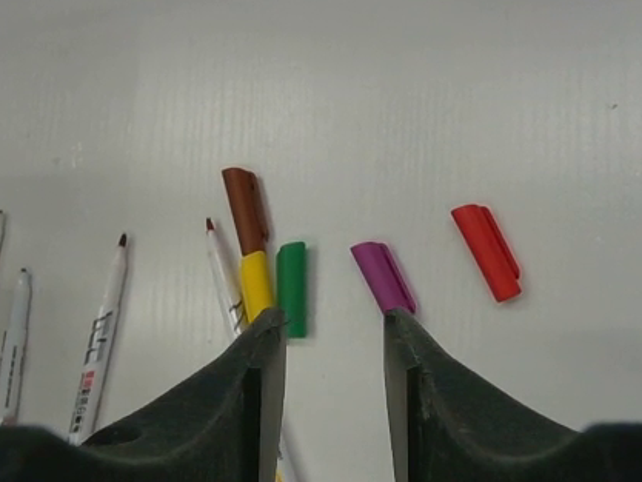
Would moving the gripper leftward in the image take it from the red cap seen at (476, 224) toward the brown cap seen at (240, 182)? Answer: Yes
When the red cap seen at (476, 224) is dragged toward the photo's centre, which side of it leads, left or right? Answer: Left
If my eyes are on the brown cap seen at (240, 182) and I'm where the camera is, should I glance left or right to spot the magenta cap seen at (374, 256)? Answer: Right
